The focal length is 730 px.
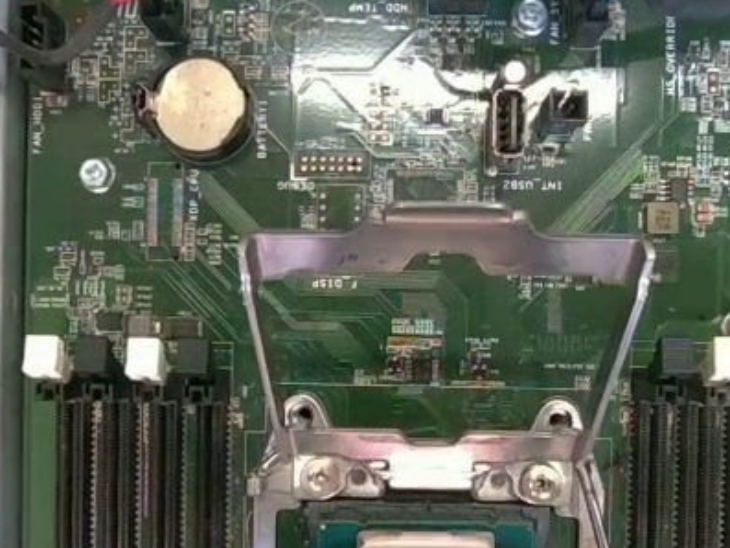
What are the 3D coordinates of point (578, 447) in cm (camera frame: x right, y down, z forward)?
(4.6, 3.7, 15.3)

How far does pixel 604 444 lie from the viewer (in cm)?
15.4

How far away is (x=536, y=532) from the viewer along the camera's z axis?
0.488 ft

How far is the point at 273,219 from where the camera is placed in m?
0.163

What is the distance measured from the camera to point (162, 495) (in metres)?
0.157

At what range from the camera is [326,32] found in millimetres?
166

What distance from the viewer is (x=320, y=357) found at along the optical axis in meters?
0.159

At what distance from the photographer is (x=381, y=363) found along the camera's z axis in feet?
0.520

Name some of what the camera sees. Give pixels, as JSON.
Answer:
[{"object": "cpu cover", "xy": [444, 232]}]

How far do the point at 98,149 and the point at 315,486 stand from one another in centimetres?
8.8

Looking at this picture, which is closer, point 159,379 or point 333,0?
point 159,379

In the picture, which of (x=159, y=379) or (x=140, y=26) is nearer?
(x=159, y=379)

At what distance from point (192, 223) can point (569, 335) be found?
86 mm

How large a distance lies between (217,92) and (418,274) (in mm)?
58

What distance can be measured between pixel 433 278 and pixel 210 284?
49 millimetres

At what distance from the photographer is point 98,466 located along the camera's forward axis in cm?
15.7

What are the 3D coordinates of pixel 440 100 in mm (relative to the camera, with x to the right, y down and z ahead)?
(17, -38, 163)
